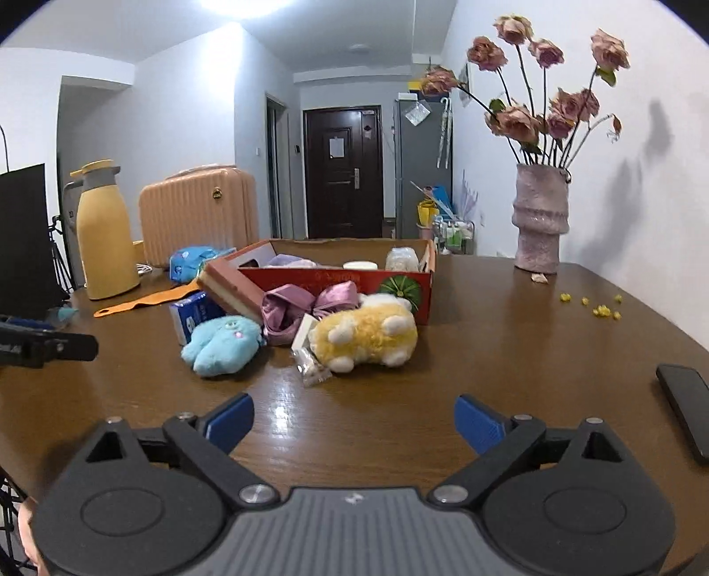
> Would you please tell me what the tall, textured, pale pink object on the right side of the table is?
A flower vase
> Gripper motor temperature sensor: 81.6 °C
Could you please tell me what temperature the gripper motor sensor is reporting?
81.6 °C
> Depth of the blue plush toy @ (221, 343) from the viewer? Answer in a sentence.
From the viewpoint of this photo, the blue plush toy @ (221, 343) is 30.6 centimetres away.
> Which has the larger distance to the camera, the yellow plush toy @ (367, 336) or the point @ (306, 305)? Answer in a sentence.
Comparing the point @ (306, 305) and the yellow plush toy @ (367, 336), the more distant object is the point @ (306, 305).
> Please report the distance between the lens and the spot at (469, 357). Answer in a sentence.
The photo places the spot at (469, 357) at a depth of 33.2 centimetres.
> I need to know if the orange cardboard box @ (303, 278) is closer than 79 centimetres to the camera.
Yes.
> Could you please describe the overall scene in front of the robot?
A glossy brown table in a white-walled room holds a cluster of items, including soft toys, an open red box and some shiny fabric. A tall vase of flowers stands on the right side, and a jug and a ribbed case are on the left. The robot's dark gripper with blue pads is in the foreground, and a dark door is visible at the back.
